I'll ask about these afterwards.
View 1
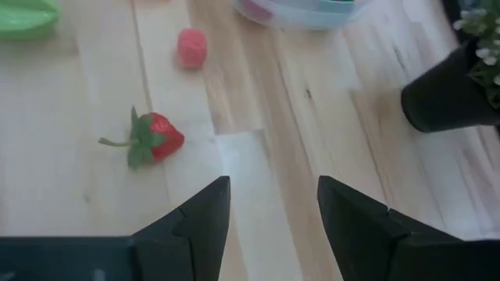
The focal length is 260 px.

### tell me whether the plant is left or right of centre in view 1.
right

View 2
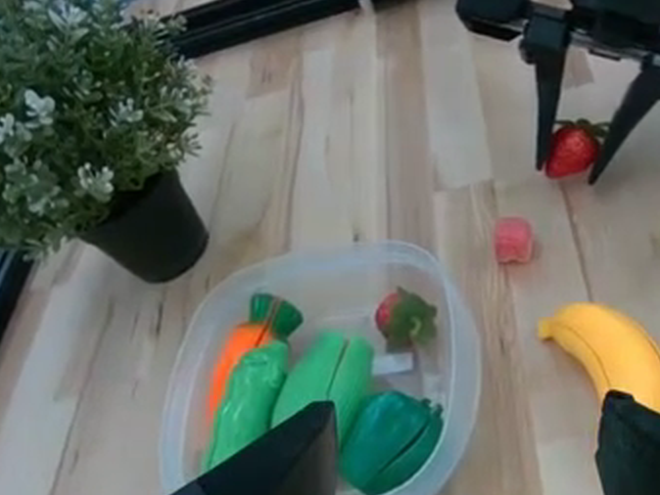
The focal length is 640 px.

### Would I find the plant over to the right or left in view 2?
left

